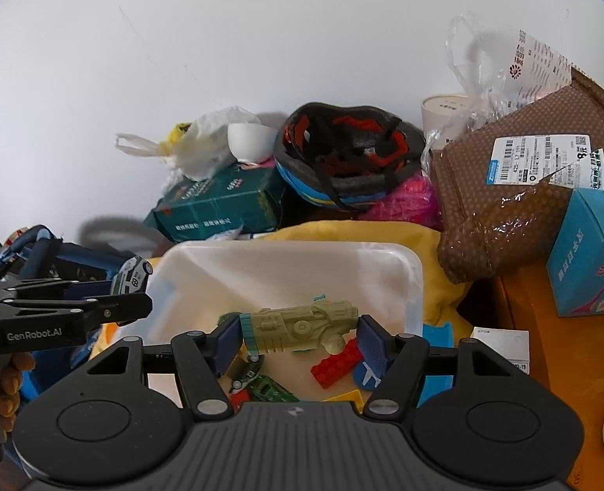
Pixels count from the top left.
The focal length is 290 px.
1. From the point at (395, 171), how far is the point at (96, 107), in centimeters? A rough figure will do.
77 centimeters
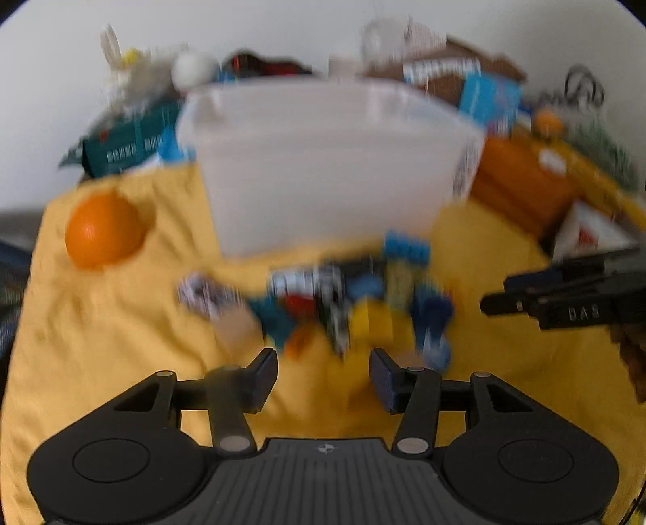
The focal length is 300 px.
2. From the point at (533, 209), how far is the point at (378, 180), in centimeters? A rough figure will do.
25 centimeters
